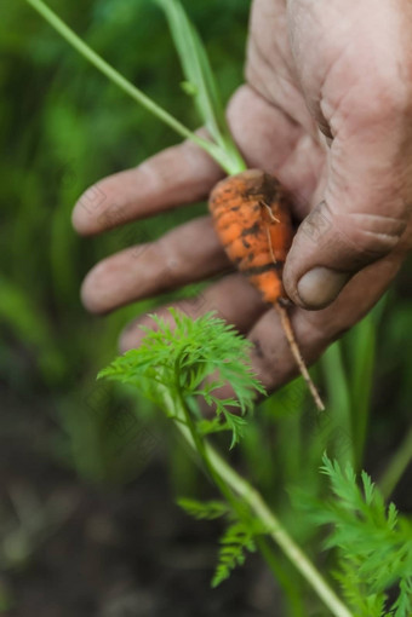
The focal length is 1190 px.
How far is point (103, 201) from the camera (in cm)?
50.7
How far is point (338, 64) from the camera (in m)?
0.400
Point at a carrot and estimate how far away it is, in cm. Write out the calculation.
Pixel: (259, 242)
Opposite edges: (238, 174), (318, 407)
Apparent span = sqrt((318 - 238)^2 + (407 - 174)^2) = 246 px
Actual span ≈ 9.6 cm
Distance = focal length * actual span / apparent span = 1190 * 9.6 / 246 = 46.4 cm
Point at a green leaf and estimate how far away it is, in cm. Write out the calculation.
Pixel: (233, 551)
Opposite edges: (213, 587), (245, 525)
Apparent span = sqrt((245 - 213)^2 + (587 - 525)^2) = 70 px
Actual span ≈ 2.4 cm
Distance = focal length * actual span / apparent span = 1190 * 2.4 / 70 = 40.8 cm
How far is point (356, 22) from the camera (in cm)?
40.1
